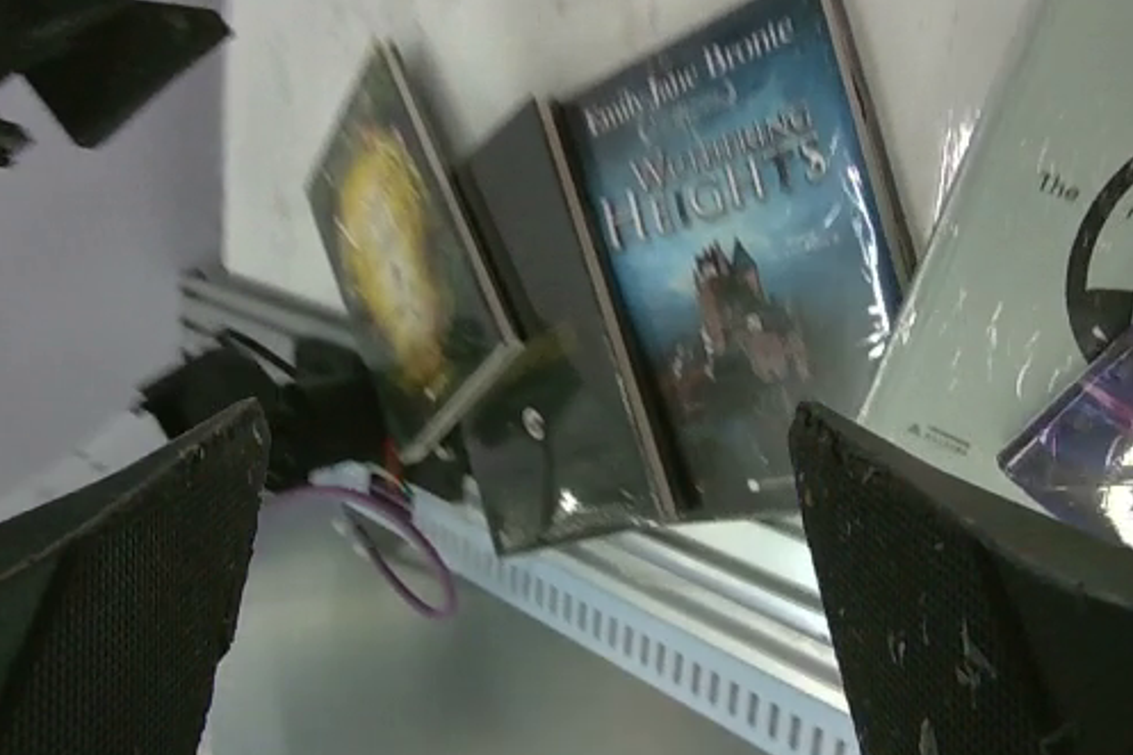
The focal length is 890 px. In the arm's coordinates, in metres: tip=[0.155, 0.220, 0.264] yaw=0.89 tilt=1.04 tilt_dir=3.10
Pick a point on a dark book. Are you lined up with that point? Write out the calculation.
Dark book: pixel (751, 240)
Going straight down, the gripper lands at: (986, 308)
Offset right in the picture ~ -0.101 m
Offset up in the picture ~ 0.020 m
Picture right, in the arm's axes = (cos(yaw), sin(yaw)) = (cos(0.89), sin(0.89)) = (0.629, 0.777)
Picture up, in the arm's axes = (-sin(yaw), cos(yaw)) = (-0.777, 0.629)
Move = offset right * picture right + offset up * picture up = -0.101 * (0.629, 0.777) + 0.020 * (-0.777, 0.629) = (-0.079, -0.066) m
New position = tip + move = (0.155, 0.220) + (-0.079, -0.066) = (0.076, 0.154) m
Distance to move = sqrt((-0.079)**2 + (-0.066)**2) = 0.103 m
Lined up (within 0.02 m)? 0.103 >= 0.02, so no
